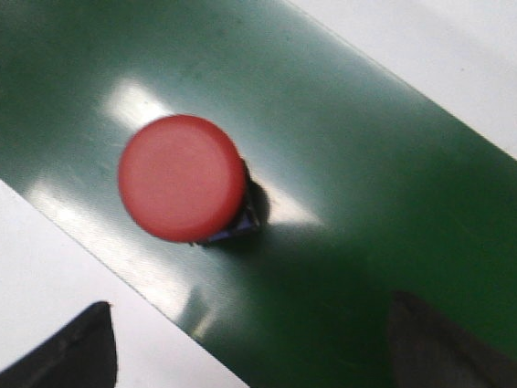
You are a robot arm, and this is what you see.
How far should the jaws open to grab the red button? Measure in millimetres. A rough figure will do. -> Something like 34 millimeters.
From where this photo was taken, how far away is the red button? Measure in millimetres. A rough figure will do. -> The camera is 119 millimeters from the red button.
